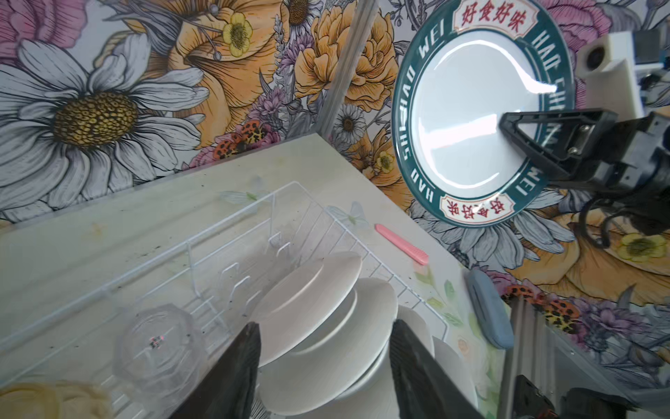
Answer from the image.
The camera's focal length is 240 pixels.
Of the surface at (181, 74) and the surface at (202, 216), the surface at (181, 74) is higher.
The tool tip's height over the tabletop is 31 centimeters.
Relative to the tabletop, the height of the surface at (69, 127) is 12 centimeters.
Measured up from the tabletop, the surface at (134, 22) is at 25 centimeters.
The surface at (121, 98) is 15 centimeters above the tabletop.
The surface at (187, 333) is 11 centimeters above the tabletop.
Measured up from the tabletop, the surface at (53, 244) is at 0 centimeters.
